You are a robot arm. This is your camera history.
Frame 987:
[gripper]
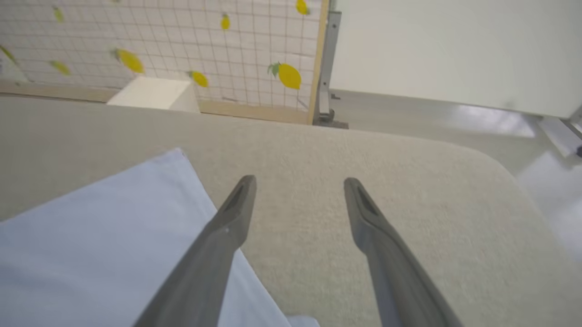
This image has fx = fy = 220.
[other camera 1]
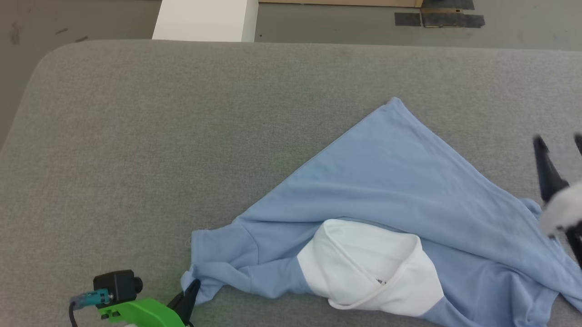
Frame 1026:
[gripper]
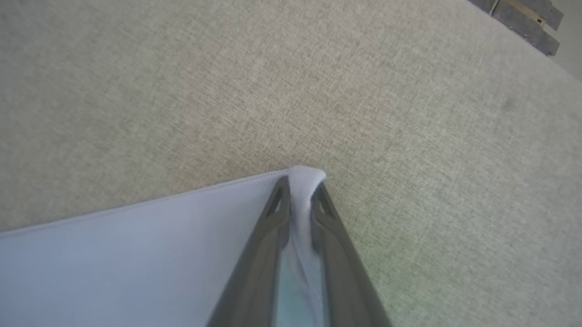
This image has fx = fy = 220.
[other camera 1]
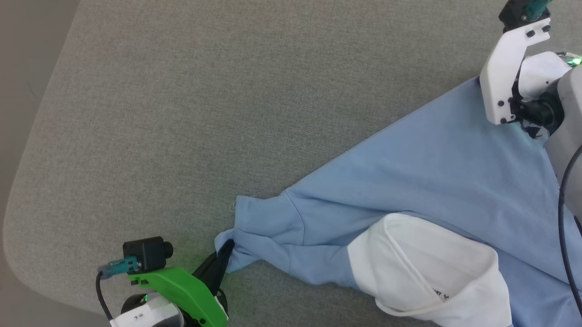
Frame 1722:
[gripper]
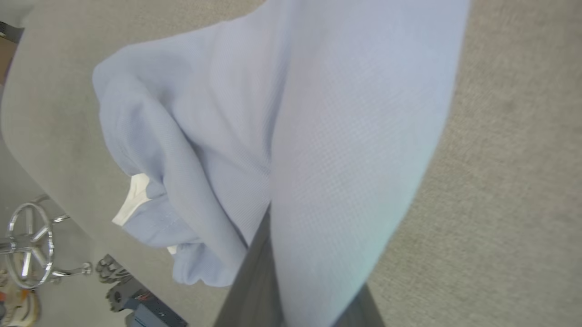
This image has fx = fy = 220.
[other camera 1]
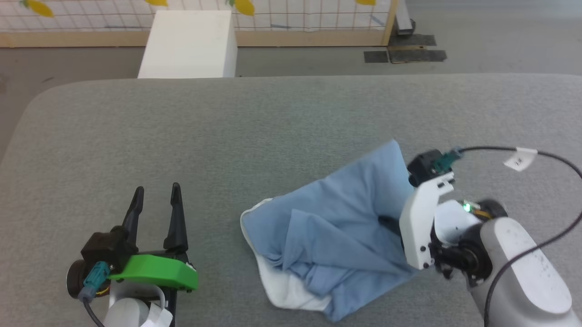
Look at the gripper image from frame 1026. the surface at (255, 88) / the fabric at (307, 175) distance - 4.7 centimetres
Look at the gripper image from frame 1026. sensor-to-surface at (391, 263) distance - 10.4 centimetres
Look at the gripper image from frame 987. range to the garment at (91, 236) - 20.9 centimetres
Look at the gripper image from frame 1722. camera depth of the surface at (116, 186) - 22.3 centimetres
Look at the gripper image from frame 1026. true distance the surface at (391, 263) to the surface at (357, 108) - 7.5 centimetres
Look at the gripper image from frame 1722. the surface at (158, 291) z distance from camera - 20.5 centimetres
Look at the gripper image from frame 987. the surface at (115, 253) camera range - 20.0 centimetres
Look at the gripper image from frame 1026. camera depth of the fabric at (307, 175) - 9.5 centimetres
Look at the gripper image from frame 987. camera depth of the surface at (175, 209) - 23.4 centimetres
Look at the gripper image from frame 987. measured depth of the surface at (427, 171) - 30.4 centimetres
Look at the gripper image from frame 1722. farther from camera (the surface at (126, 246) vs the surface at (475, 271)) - the surface at (126, 246)
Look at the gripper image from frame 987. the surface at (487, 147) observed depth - 88.7 centimetres
